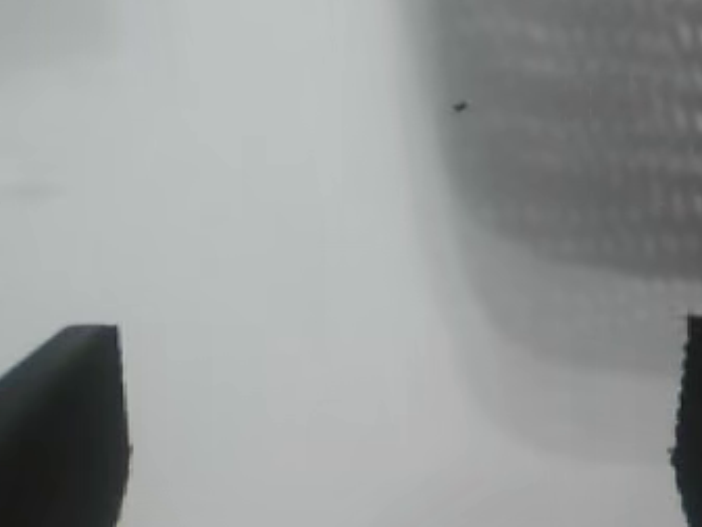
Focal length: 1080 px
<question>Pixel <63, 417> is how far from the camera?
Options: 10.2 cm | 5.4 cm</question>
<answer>10.2 cm</answer>
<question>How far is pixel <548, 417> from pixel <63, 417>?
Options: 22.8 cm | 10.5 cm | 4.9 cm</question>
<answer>22.8 cm</answer>
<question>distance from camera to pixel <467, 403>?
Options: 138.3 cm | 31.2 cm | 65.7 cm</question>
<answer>31.2 cm</answer>
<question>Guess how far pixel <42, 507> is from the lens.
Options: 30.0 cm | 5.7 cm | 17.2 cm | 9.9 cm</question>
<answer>9.9 cm</answer>
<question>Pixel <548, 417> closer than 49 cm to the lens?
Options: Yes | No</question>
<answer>Yes</answer>
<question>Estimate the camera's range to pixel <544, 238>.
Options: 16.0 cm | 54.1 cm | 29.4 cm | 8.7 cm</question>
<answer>29.4 cm</answer>
